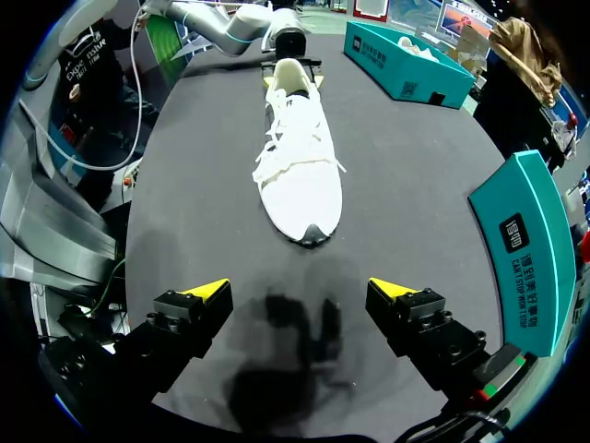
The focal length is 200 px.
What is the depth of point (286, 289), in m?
0.220
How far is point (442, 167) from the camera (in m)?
0.303
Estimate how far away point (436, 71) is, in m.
0.297
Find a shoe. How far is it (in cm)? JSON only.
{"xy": [297, 165], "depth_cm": 21.4}
